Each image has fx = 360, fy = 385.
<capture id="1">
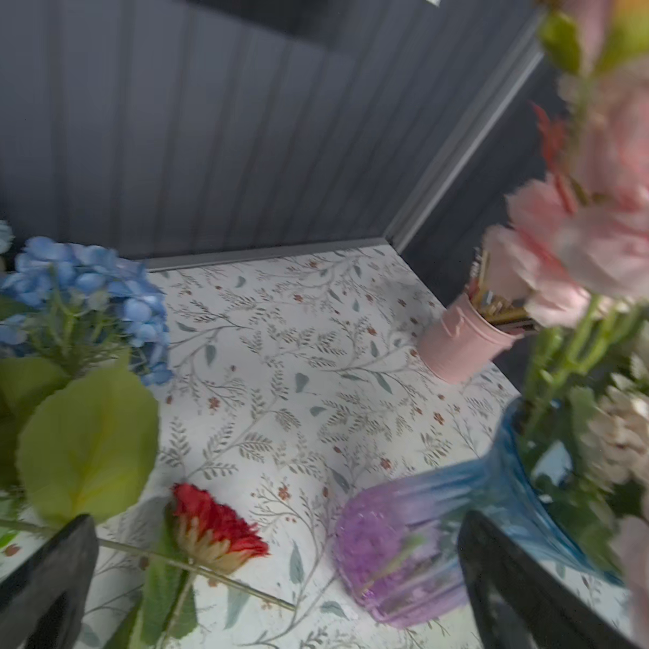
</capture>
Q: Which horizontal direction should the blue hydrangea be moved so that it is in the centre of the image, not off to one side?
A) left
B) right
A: B
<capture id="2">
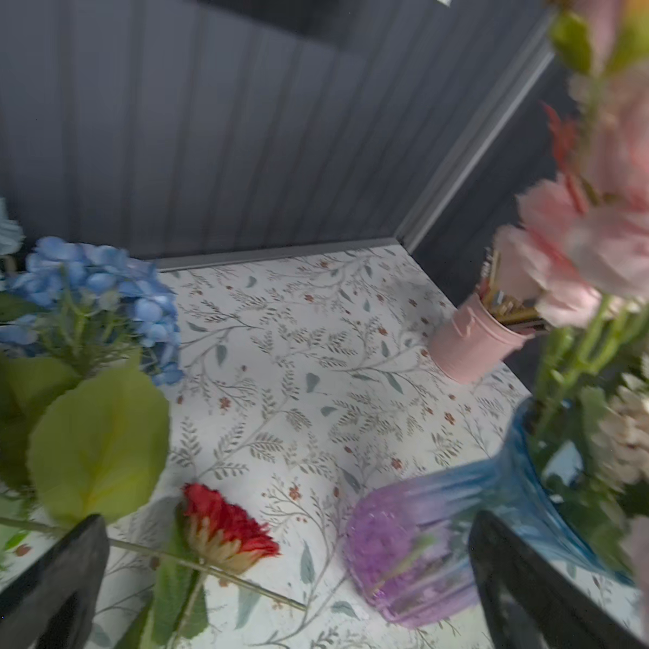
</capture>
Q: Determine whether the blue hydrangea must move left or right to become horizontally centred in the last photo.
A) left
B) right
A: B
